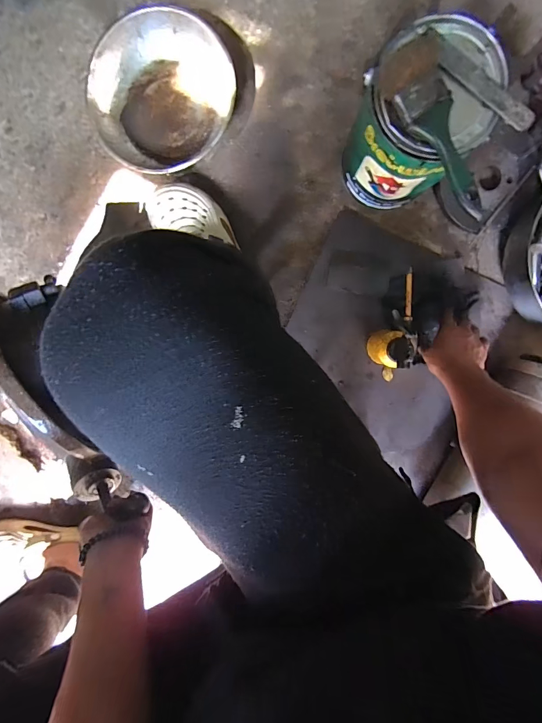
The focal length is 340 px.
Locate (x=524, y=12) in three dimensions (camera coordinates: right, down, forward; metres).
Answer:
(0.462, -0.636, 0.620)

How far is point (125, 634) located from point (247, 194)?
64.9 cm

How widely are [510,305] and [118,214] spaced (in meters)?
0.758

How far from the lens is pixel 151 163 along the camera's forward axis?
24.86 inches

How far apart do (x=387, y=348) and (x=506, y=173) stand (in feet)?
1.276

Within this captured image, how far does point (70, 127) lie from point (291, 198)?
1.443 ft

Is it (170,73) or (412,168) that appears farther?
(170,73)

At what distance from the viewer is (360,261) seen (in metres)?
0.624

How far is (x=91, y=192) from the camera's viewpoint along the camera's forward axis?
65.0 cm

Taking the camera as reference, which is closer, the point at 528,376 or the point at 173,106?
the point at 528,376

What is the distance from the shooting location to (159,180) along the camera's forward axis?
65.2 cm

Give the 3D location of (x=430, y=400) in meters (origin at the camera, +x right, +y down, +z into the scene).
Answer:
(0.309, 0.076, 0.666)

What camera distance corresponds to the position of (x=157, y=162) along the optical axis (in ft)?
2.090

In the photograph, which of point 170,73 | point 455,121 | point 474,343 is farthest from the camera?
point 170,73

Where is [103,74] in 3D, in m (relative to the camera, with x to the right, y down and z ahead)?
(-0.291, -0.500, 0.587)

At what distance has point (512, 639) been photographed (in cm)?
19.8

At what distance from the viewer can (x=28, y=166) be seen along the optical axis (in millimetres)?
650

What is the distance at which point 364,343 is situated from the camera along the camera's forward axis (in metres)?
0.647

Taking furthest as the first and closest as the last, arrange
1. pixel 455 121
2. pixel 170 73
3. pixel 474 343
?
1. pixel 170 73
2. pixel 474 343
3. pixel 455 121

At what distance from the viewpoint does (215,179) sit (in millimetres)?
635

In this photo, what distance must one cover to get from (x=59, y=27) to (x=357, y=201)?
0.647m

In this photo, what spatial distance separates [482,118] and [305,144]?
0.302 m

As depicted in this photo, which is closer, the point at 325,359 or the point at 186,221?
the point at 186,221
